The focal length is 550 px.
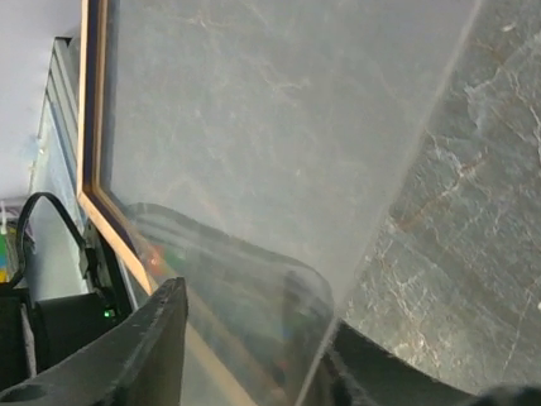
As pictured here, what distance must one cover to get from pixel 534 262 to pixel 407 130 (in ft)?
0.198

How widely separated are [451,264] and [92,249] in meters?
0.376

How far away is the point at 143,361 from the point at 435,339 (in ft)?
0.413

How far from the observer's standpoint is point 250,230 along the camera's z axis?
0.278m

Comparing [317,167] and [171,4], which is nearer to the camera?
[317,167]

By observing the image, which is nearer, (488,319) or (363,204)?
(488,319)

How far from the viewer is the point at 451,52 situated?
0.574 feet

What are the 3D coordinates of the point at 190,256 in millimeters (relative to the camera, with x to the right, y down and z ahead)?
(-50, 33, 333)

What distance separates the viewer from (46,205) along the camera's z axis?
66.1 centimetres

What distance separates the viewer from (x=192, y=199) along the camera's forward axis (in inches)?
13.02

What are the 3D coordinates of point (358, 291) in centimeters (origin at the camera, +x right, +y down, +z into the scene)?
(3.4, 3.5, 21.6)

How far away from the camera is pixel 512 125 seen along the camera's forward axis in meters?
0.159

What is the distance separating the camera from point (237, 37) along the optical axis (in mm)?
277

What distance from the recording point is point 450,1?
0.174 metres

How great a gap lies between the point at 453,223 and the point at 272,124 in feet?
0.351

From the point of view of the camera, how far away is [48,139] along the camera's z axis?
629mm

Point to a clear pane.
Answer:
(250, 86)

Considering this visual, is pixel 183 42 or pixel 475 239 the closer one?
pixel 475 239
